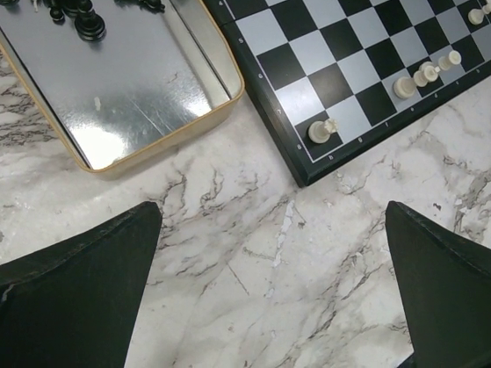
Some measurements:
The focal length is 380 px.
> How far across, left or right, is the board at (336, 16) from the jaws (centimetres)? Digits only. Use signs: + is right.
5.0
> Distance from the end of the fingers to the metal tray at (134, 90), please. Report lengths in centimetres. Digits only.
18.1
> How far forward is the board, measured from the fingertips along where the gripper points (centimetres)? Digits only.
22.7
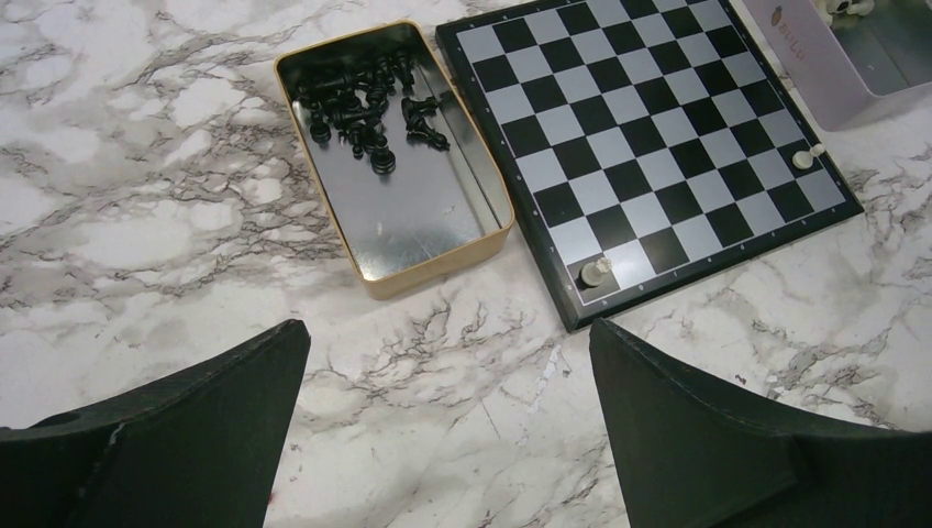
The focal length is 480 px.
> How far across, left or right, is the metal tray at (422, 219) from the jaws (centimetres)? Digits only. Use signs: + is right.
-2.8
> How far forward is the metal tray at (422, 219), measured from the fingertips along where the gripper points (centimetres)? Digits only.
18.7
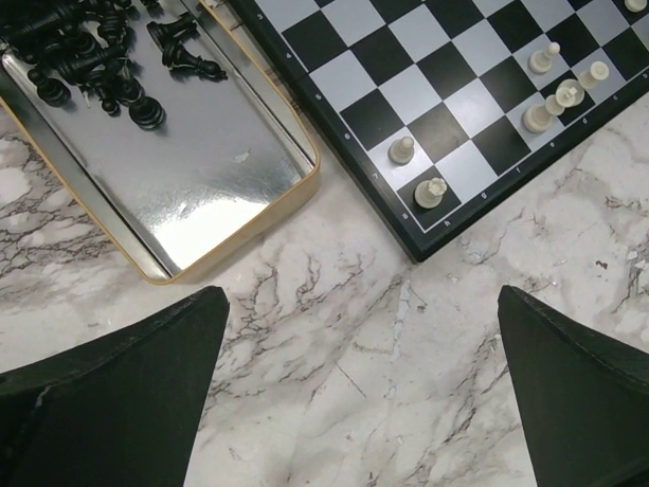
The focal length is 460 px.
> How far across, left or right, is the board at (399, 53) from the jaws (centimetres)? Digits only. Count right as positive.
2.0
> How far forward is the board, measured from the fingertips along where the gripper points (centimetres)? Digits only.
21.0
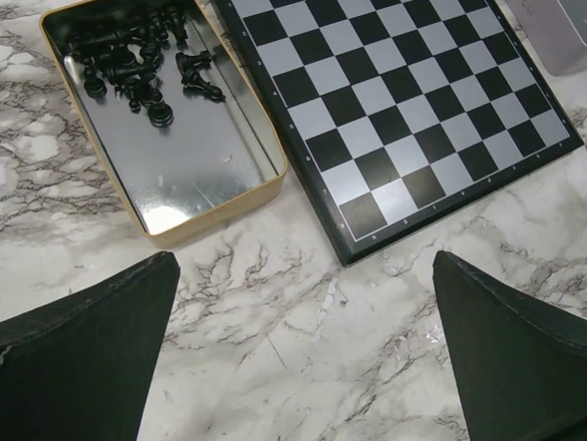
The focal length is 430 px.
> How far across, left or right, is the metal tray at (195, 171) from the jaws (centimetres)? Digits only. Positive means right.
-9.7
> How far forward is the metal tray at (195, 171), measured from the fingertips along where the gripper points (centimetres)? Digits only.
16.9
